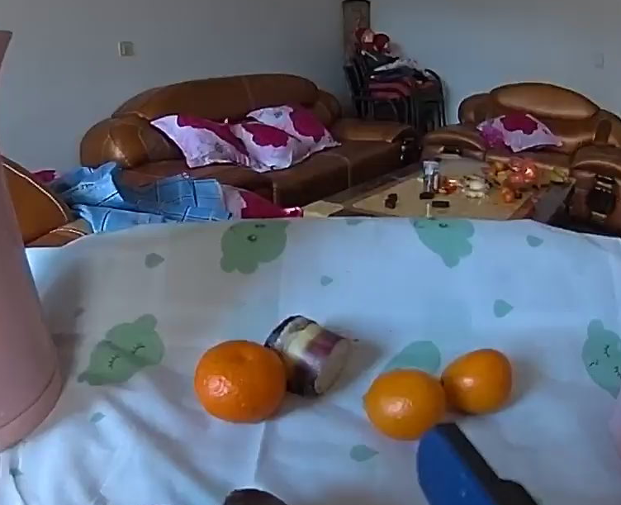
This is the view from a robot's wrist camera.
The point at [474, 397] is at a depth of 0.247 m.
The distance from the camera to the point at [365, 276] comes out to 0.327 m.
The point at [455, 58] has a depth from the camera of 4.047 m.
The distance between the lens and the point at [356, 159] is 2.887 m.
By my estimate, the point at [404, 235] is 0.342 m from the camera.
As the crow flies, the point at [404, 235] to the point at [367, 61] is 4.028 m.
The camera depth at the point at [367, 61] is 4.021 m.
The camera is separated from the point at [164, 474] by 0.208 m.
